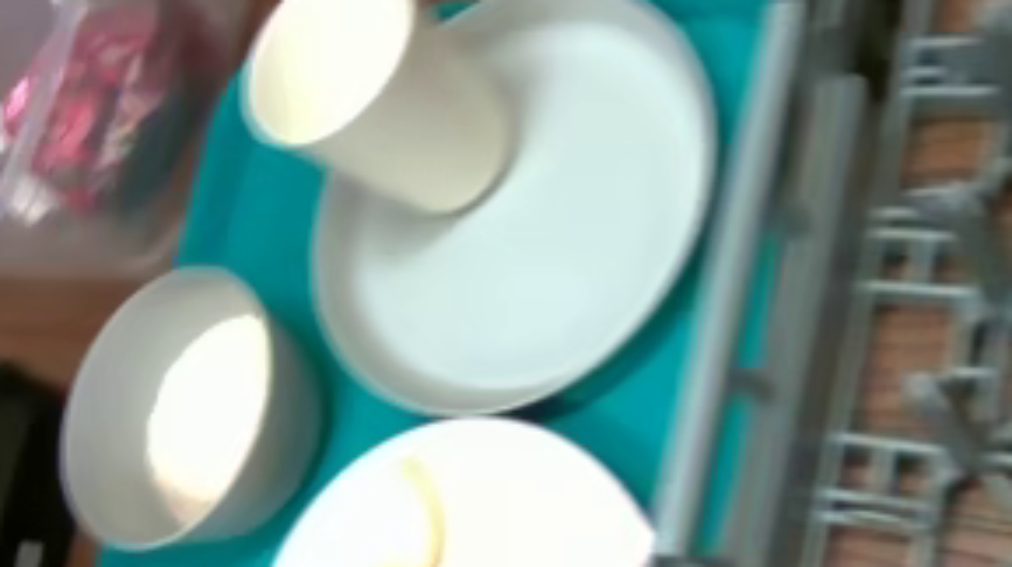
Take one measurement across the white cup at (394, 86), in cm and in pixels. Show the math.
True span ~ 6.7 cm
Edges: (310, 155), (453, 38)
Apparent span = sqrt((453 - 310)**2 + (155 - 38)**2) = 185 px
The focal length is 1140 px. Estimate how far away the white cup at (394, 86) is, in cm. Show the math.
Distance = focal length * true span / apparent span = 1140 * 6.7 / 185 = 41.3 cm
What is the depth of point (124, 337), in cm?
50.1
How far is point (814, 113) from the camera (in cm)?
33.8
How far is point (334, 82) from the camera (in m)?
0.423
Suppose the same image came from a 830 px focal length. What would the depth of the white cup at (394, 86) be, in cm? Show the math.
Distance = focal length * true span / apparent span = 830 * 6.7 / 185 = 30.1 cm
